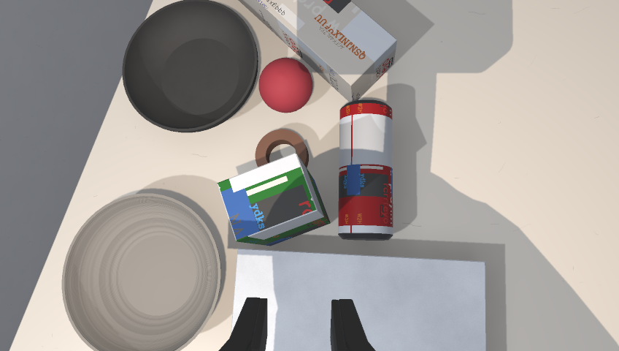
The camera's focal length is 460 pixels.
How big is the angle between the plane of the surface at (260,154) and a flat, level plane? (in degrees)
0 deg
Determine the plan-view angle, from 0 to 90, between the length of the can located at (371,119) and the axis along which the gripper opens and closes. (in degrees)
90 deg
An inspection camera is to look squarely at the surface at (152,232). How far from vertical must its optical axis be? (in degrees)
35 deg
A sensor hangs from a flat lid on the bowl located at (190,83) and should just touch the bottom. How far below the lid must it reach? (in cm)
3.4 cm
